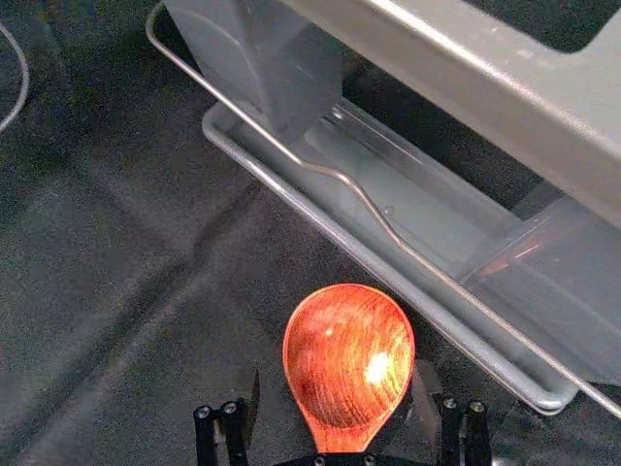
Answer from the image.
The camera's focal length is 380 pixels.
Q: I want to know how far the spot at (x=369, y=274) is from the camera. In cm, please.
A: 20.4
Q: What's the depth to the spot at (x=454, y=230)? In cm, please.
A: 20.7
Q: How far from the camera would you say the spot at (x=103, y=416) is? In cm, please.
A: 19.9
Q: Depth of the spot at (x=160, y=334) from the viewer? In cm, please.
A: 20.8
